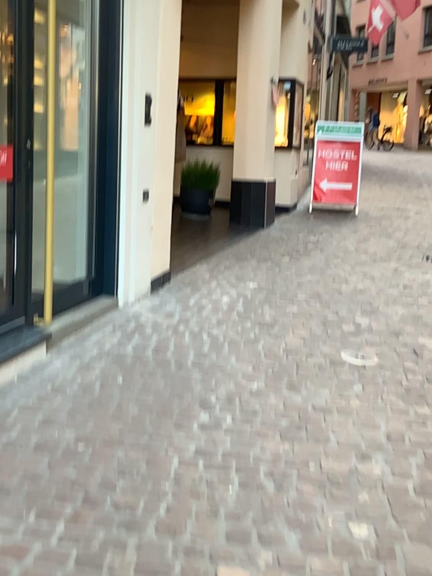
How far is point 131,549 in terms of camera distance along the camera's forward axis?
88.0 inches

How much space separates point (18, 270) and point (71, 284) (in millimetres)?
749

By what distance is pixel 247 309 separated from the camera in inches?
189

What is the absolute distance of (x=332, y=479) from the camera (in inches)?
107

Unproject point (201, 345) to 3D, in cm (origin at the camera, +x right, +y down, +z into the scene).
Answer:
(-8, 31, 410)

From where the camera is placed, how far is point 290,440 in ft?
9.85

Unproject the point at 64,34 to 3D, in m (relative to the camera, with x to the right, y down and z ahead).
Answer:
(-0.82, -1.36, 3.90)

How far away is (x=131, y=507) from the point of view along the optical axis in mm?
2454

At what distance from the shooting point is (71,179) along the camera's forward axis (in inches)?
174

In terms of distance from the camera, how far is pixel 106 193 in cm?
471

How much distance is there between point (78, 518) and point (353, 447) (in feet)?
3.75

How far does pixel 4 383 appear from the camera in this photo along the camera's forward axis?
10.9 ft

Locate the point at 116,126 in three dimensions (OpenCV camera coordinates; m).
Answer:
(-0.63, -1.03, 4.70)

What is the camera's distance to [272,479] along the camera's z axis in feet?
8.84
